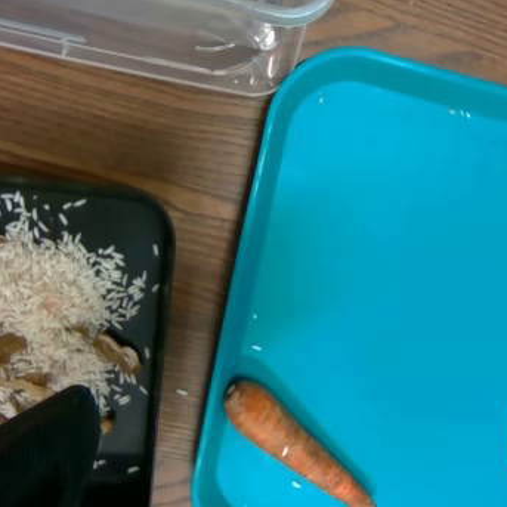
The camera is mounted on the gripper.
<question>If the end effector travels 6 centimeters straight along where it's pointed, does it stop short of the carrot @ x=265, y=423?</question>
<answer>Yes.</answer>
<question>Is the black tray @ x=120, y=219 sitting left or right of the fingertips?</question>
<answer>left</answer>
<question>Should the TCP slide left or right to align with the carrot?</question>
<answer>left</answer>
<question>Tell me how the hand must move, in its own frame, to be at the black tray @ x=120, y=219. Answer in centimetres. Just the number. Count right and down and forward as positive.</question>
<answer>-10.1, 3.1, 16.6</answer>
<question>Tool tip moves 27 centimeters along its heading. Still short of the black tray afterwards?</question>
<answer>No.</answer>
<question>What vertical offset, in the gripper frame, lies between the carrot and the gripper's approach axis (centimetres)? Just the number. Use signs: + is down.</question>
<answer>13.4</answer>
